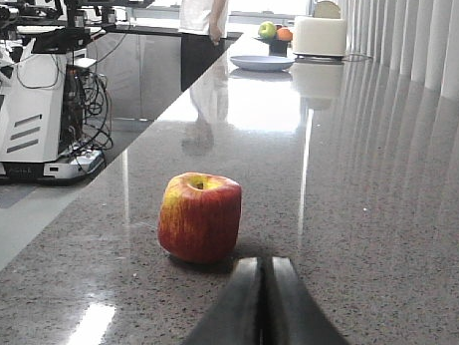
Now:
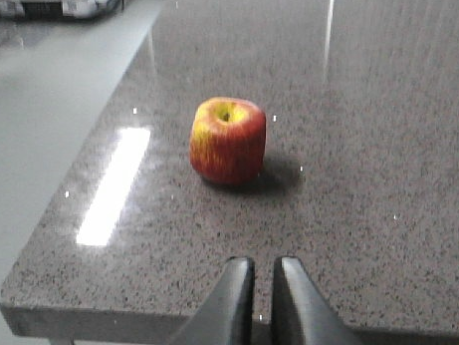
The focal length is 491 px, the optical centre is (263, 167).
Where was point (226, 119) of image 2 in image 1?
[200, 187]
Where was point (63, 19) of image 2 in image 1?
[43, 182]
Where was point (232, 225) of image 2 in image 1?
[200, 301]
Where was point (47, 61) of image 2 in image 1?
[20, 219]
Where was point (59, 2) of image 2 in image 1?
[41, 163]
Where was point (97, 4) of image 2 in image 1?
[79, 167]
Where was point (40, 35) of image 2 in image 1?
[17, 196]
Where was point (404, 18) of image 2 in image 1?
[374, 146]
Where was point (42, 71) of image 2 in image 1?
[13, 228]
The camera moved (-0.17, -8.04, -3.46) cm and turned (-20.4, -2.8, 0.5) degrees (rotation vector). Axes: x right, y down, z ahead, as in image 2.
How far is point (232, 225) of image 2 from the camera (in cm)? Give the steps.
Same point in image 1: (200, 301)
Lens distortion: small
With the camera's turn undone = (200, 301) rotated by (20.4, 2.8, -0.5) degrees = (226, 123)
Disparity in y = 123 − 225 = -102 px
Pixels from centre = 123 − 167 = -44 px
Depth = (focal length × move down − pixels from centre × move ahead) ÷ disparity = (491 × (-8.04) − (-44) × (-3.46)) ÷ (-102) = (-3947.64 − 152.24) ÷ (-102) = -4099.88 ÷ (-102) = 40.2 cm
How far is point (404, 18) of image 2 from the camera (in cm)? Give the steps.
Same point in image 1: (374, 146)
Lens distortion: small
With the camera's turn undone = (374, 146) rotated by (20.4, 2.8, -0.5) degrees = (409, -43)
Disparity in y = -43 − 18 = -61 px
Pixels from centre = -43 − 167 = -210 px
Depth = (focal length × move down − pixels from centre × move ahead) ÷ disparity = (491 × (-8.04) − (-210) × (-3.46)) ÷ (-61) = (-3947.64 − 726.6) ÷ (-61) = -4674.24 ÷ (-61) = 76.6 cm
